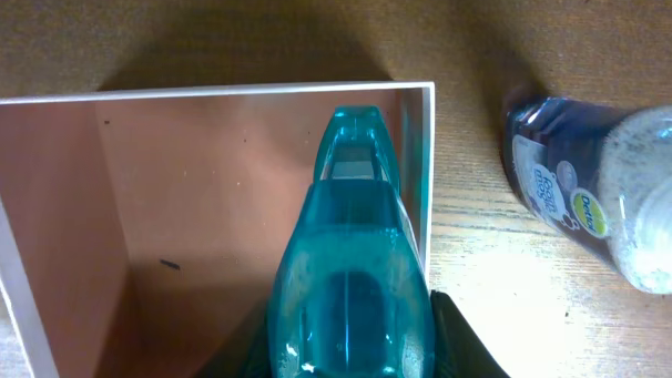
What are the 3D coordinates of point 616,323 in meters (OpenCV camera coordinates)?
(0.215, 0.103, 0.278)

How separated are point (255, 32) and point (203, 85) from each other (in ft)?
0.152

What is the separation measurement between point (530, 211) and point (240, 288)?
21.0 centimetres

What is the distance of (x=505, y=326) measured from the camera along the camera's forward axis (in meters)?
0.277

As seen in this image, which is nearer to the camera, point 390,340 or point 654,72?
point 390,340

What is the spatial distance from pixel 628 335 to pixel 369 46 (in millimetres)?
296

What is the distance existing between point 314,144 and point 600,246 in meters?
0.161

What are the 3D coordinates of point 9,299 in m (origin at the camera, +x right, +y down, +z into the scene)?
(-0.149, 0.051, 0.161)

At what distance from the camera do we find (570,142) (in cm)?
16.4

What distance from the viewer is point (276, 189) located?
0.243 meters

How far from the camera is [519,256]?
26.0 cm

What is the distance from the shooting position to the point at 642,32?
215mm

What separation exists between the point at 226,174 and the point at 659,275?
228 mm

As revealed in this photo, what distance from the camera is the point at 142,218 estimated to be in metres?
0.248

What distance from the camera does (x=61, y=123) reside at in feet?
0.628

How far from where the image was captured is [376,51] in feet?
0.714

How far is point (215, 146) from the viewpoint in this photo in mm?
234

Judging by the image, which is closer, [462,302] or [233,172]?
[233,172]

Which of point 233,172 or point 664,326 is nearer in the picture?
point 233,172

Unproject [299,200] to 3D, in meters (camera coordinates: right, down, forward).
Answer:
(-0.025, 0.008, 0.246)

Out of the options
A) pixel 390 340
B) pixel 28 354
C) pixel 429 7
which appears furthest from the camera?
pixel 429 7

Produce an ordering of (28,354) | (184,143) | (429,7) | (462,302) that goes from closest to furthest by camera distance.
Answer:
(28,354) < (429,7) < (184,143) < (462,302)

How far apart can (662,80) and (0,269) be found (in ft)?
1.221
